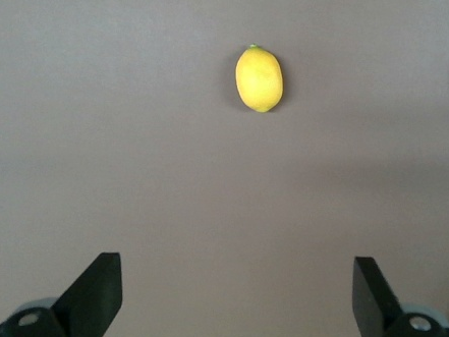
distance from fingertips to the lemon seen at (258,71)? Distance is 15.1 inches.
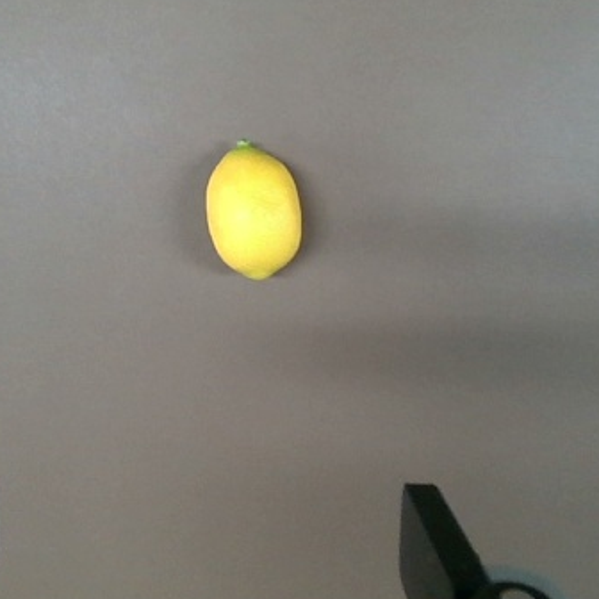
distance from fingertips to the lemon seen at (250,193)? Distance is 11.8 inches.
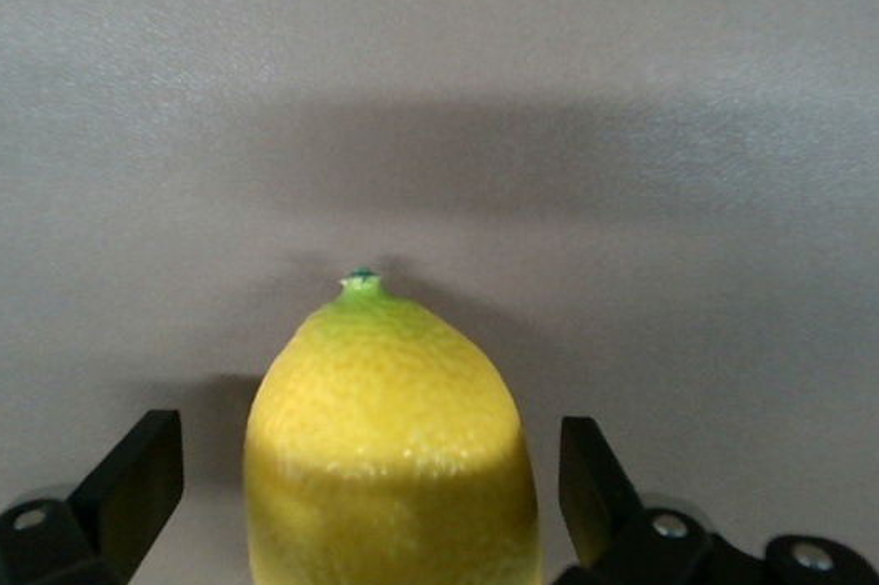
distance from fingertips to the lemon seen at (391,474)? Distance is 2.0 inches.
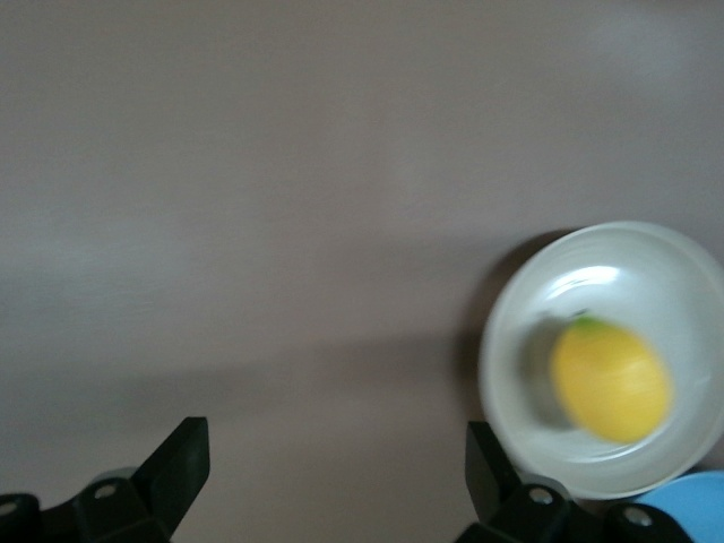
distance from fingertips to the lemon seen at (612,381)? Distance is 7.6 inches.
